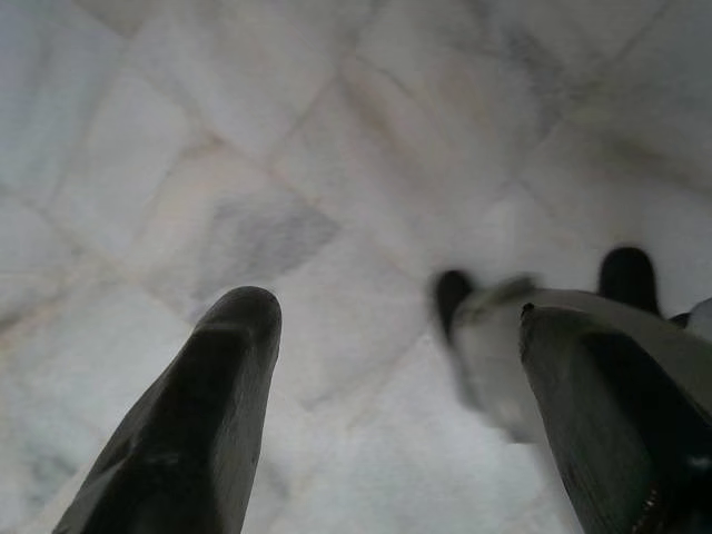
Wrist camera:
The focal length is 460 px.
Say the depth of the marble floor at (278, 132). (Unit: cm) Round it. About 65 centimetres.
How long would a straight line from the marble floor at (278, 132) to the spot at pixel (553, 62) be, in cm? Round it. About 39 centimetres.
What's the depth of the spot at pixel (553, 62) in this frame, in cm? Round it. About 60 centimetres.
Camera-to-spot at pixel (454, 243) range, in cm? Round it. About 63 centimetres.
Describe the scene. The camera looks down at a pale stone floor with grey and tan veining. Two dark gripper fingers reach in from the bottom edge. On the right, a person's dark shoe tips and greyish clothing are partly visible and blurred.
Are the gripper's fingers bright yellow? No, the gripper's fingers are black.
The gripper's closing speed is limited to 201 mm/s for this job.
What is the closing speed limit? The closing speed limit is 201 mm/s.
